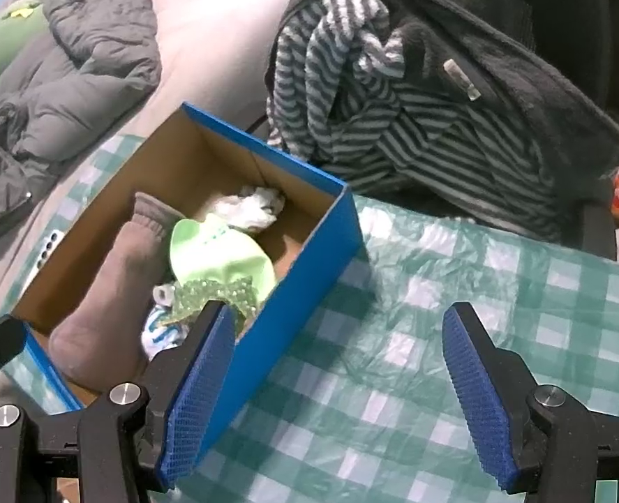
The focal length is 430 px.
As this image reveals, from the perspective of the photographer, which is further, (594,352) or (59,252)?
(59,252)

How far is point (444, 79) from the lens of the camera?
1.578 feet

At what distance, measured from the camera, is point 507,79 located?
0.436 metres

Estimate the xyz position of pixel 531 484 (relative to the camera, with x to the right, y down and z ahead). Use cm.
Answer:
(4.3, 4.9, 7.0)

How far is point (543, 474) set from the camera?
0.064 metres

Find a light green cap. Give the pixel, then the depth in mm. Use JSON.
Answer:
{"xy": [216, 255], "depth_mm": 419}

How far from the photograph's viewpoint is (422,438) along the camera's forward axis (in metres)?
0.354

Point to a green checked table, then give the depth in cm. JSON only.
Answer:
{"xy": [613, 345], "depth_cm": 33.9}

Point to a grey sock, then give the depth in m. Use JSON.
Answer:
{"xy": [112, 290], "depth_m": 0.380}

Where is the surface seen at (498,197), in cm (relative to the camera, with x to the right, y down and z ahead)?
(28.6, -7.9, 60.6)

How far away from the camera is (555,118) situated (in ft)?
1.397

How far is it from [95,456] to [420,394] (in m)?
0.344

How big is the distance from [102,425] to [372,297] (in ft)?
1.170

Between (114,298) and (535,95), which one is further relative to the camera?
(535,95)

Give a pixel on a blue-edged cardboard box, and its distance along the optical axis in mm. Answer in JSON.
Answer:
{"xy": [300, 290], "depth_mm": 364}

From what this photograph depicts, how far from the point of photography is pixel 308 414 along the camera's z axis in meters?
0.386

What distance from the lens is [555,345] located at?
356mm

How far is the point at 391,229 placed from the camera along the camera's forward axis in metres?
0.444

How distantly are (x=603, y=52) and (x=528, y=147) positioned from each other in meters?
0.171

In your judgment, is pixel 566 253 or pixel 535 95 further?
pixel 535 95

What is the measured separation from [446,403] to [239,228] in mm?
261
